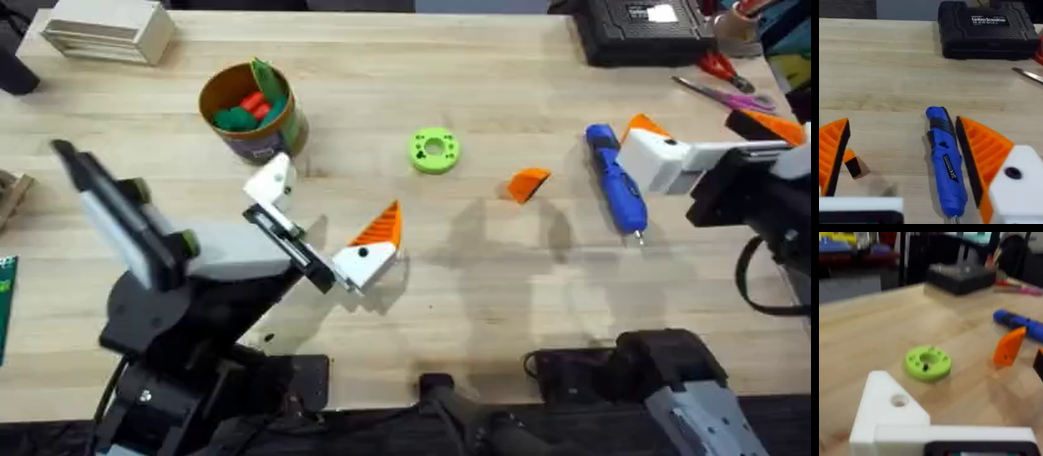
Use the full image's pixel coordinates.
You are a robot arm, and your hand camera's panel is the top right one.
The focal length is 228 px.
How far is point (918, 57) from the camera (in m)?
0.581
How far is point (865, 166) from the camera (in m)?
0.423
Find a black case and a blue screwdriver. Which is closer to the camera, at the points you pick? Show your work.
Black case: pixel (988, 28), depth ≈ 55.3 cm
Blue screwdriver: pixel (946, 162), depth ≈ 38.5 cm
Compare the depths: 38.5 < 55.3
Closer to the camera: blue screwdriver
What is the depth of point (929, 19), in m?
1.554
